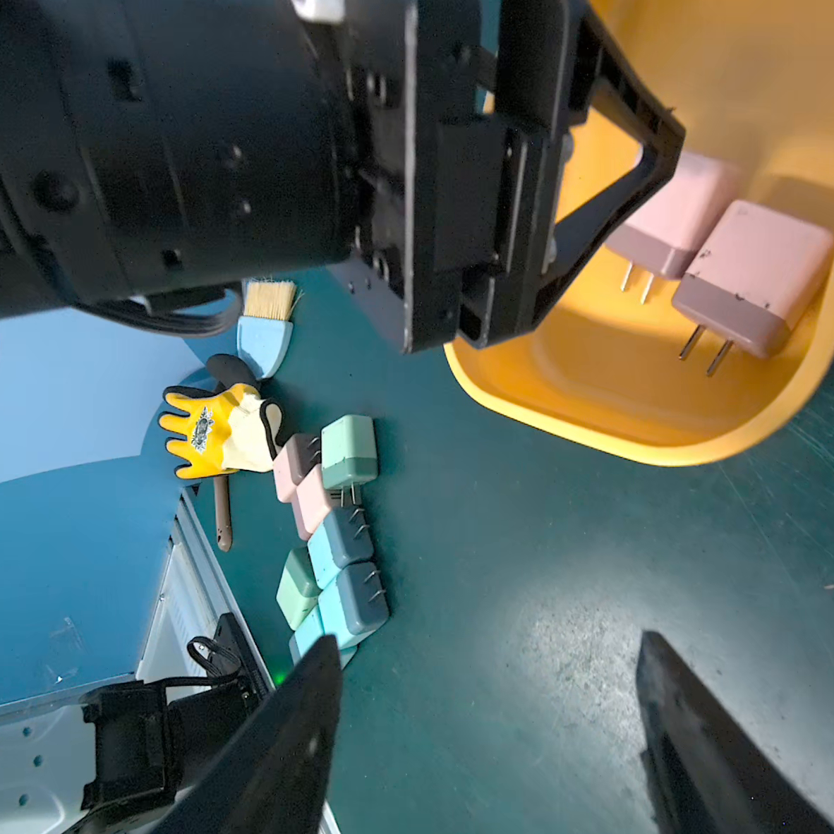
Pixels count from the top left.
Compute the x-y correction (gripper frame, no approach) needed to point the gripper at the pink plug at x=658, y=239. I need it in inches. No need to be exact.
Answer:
Right by 3 inches, up by 2 inches
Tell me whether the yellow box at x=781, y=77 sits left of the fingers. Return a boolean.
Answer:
False
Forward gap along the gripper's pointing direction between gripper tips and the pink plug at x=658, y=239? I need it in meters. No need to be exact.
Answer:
0.15 meters
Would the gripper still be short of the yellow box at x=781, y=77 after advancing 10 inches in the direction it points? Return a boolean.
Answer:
False
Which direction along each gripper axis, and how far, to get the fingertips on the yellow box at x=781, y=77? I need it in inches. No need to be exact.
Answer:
Right by 5 inches, up by 4 inches, forward by 7 inches
